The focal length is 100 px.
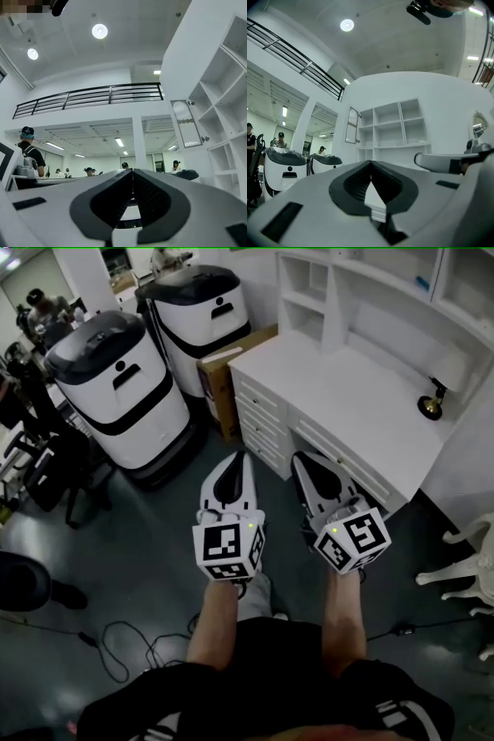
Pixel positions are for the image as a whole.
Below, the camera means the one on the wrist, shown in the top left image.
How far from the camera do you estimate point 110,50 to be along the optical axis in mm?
3802

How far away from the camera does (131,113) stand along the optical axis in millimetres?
2325

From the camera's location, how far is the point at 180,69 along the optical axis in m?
1.468

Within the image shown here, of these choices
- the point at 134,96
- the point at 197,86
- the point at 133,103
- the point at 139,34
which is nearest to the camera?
the point at 197,86

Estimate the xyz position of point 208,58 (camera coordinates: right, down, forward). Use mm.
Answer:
(975, -770, 770)

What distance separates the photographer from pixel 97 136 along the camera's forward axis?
370.2 cm

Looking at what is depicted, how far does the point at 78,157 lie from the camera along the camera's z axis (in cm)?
569.0

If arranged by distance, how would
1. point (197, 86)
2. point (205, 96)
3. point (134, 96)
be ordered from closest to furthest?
1. point (197, 86)
2. point (205, 96)
3. point (134, 96)

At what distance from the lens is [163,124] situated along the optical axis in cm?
316.8

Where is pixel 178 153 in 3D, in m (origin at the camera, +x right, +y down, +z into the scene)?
(3.929, 2.222, 6.221)

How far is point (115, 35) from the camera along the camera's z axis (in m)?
3.274

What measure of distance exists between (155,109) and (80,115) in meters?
1.912

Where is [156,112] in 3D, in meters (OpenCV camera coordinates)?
(0.779, -0.252, 2.265)

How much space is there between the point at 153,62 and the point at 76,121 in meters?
3.543

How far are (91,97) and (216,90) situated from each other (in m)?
2.965

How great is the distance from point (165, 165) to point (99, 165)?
4.352 m

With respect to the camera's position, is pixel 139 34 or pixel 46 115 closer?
pixel 46 115

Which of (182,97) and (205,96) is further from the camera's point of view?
(182,97)

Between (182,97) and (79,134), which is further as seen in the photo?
(79,134)

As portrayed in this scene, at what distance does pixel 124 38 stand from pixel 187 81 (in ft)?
12.144

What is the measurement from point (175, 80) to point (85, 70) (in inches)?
141.07

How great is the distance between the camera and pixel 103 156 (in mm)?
5711

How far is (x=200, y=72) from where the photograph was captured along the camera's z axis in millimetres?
974
